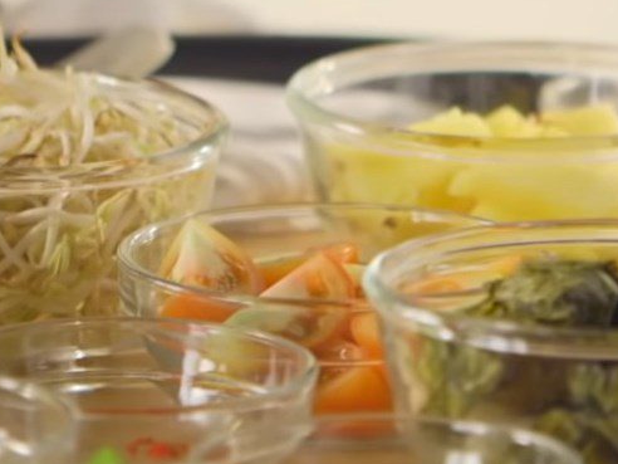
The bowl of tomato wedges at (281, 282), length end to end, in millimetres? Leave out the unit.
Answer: 104
